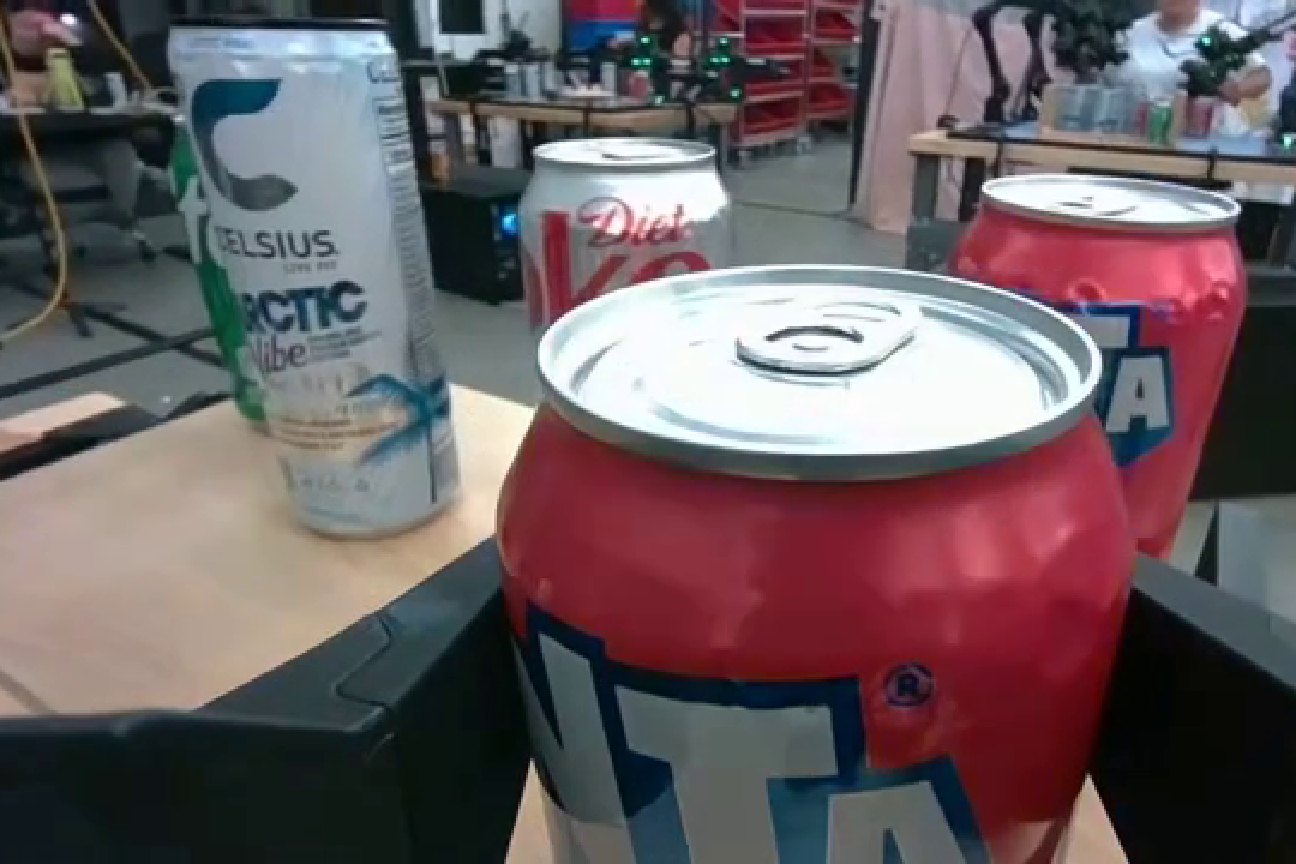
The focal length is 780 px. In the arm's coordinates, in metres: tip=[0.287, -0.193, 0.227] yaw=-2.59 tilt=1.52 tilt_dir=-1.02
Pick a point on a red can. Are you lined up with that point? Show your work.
Red can: at (819, 543)
Spot straight below the gripper: (817, 555)
Offset right in the image: about -0.004 m
Offset up in the image: about -0.043 m
Image right, in the arm's axes = (cos(yaw), sin(yaw)) = (cos(-2.59), sin(-2.59)) = (-0.852, -0.524)
Image up, in the arm's axes = (-sin(yaw), cos(yaw)) = (0.524, -0.852)
Move = offset right * image right + offset up * image up = -0.004 * (-0.852, -0.524) + (-0.043) * (0.524, -0.852) = (-0.019, 0.039) m
Goal = tip + move = (0.287, -0.193) + (-0.019, 0.039) = (0.268, -0.154) m
Length of the move = sqrt((-0.019)^2 + 0.039^2) = 0.043 m
Lined up (within 0.02 m)? 0.043 >= 0.02, so no
